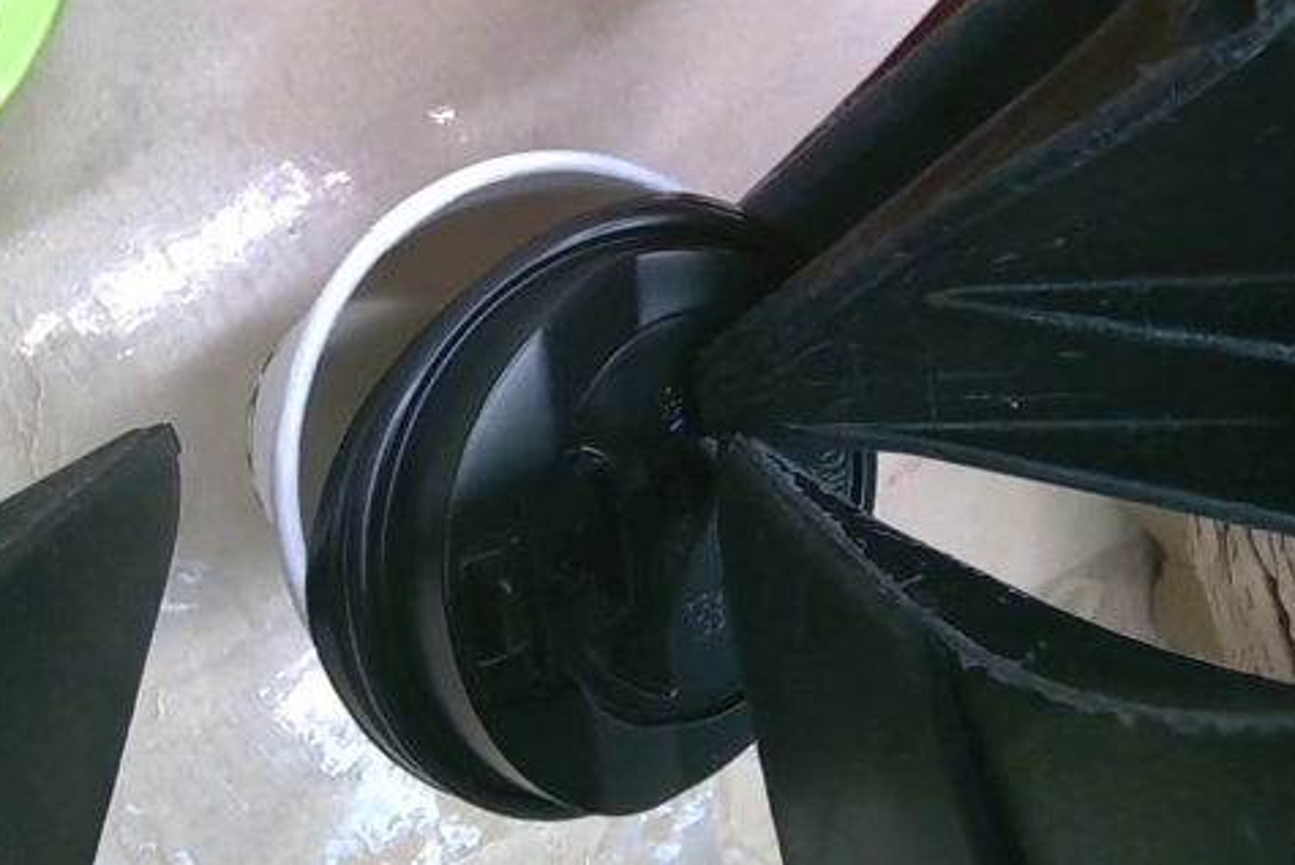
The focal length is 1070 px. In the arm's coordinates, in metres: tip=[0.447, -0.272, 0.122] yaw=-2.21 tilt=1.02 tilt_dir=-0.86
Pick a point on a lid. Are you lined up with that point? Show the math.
Lid: at (524, 631)
Where the gripper would land if lowered straight down: (444, 462)
Gap right in the image ≈ 0.007 m
Gap up in the image ≈ -0.021 m
Image right, in the arm's axes = (cos(yaw), sin(yaw)) = (cos(-2.21), sin(-2.21)) = (-0.597, -0.803)
Image up, in the arm's axes = (-sin(yaw), cos(yaw)) = (0.803, -0.597)
Move = gap right · image right + gap up · image up = 0.007 · (-0.597, -0.803) + (-0.021) · (0.803, -0.597) = (-0.021, 0.007) m
Target = tip + move = (0.447, -0.272) + (-0.021, 0.007) = (0.426, -0.265) m
Length of the move = √((-0.021)² + 0.007²) = 0.022 m
Lined up (within 0.02 m)? 0.022 ≥ 0.02, so no
